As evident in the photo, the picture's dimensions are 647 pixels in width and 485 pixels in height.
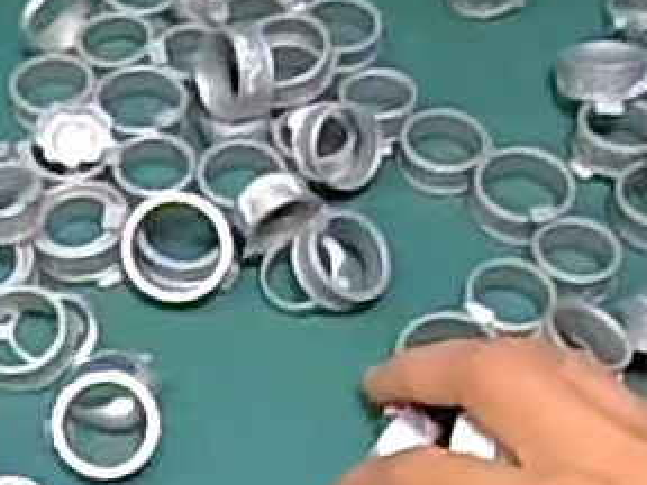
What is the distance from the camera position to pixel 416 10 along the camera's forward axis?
1.549 feet

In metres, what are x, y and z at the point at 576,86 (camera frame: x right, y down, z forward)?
(0.070, -0.043, 0.441)

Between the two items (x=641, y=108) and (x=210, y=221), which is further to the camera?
(x=641, y=108)

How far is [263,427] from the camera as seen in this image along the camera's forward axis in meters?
0.371

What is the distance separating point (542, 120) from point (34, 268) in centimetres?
15.1

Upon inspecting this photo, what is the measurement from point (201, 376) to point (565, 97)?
13.7cm

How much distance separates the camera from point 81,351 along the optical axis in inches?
15.06

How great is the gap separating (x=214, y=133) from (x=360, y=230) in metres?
0.054

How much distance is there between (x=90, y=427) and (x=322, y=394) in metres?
0.057

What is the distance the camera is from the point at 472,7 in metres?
0.472

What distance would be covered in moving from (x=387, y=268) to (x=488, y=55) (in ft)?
0.302

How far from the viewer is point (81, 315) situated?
1.266ft

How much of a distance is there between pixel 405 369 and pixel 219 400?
49mm

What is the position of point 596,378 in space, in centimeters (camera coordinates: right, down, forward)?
(5.7, 2.9, 33.6)

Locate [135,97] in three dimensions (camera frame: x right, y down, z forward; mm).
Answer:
(-52, -40, 430)

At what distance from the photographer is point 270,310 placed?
1.296 feet

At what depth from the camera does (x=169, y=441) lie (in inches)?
14.46

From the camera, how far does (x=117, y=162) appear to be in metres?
0.416

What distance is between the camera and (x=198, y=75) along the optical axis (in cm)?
43.5
